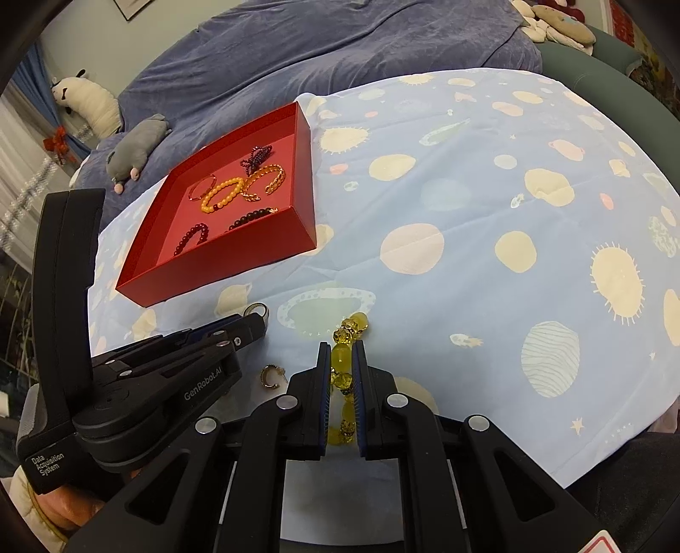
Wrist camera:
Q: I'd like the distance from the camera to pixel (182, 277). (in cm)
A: Approximately 22.0cm
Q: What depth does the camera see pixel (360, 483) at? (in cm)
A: Approximately 12.1cm
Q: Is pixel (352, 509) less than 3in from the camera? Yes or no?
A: No
